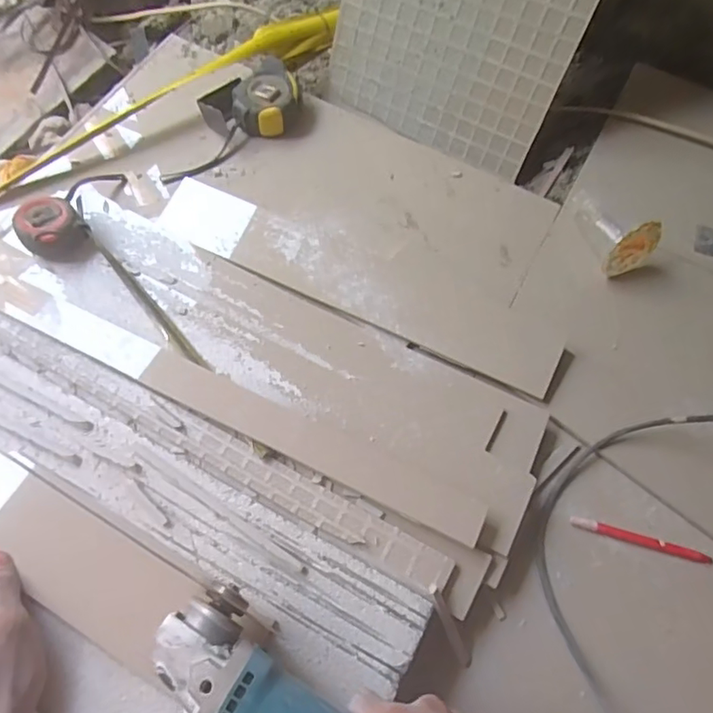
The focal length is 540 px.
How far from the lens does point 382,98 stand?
73.3 cm

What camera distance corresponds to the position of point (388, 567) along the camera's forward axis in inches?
17.93

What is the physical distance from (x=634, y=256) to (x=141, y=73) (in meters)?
0.67

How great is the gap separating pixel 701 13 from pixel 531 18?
0.25 metres

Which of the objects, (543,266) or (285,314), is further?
(543,266)

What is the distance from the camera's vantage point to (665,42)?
731mm

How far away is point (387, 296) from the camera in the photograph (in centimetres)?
58.6

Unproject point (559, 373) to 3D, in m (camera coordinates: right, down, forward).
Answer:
(0.208, 0.018, 0.557)

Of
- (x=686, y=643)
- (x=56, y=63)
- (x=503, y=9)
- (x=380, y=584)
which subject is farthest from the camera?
(x=56, y=63)

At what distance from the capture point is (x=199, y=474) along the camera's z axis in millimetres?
459

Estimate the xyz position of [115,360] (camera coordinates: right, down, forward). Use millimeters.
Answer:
(-226, 4, 511)

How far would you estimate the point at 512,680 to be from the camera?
46.9cm

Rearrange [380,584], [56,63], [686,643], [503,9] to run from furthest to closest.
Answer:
[56,63], [503,9], [686,643], [380,584]

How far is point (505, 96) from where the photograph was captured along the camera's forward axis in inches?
26.38

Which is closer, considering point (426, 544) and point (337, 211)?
point (426, 544)

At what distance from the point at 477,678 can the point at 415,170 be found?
55.3 cm

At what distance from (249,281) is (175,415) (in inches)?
6.50

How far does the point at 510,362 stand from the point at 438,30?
0.42 metres

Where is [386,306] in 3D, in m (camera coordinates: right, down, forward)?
(0.032, -0.054, 0.582)

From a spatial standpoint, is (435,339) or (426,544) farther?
(435,339)

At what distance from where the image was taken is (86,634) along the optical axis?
0.41 metres

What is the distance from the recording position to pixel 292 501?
473mm

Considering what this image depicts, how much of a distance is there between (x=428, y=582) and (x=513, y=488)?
11.5 centimetres
